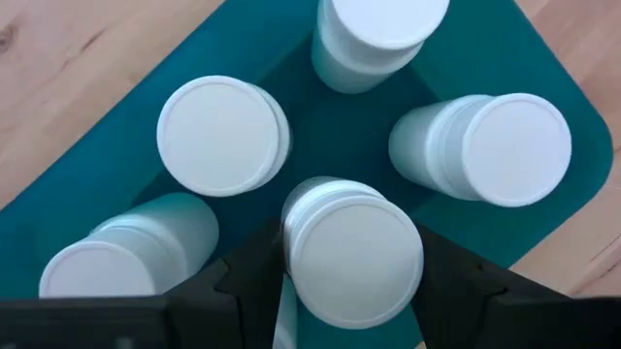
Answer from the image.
<question>Give me the width of the white cap near column 218, row 136, please. (Unit: cm) Format: JSON</question>
<answer>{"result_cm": 3.5}</answer>
<question>Please report the distance between the lens and the white cap near column 218, row 136. (Unit: cm) Format: JSON</question>
<answer>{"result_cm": 9.0}</answer>
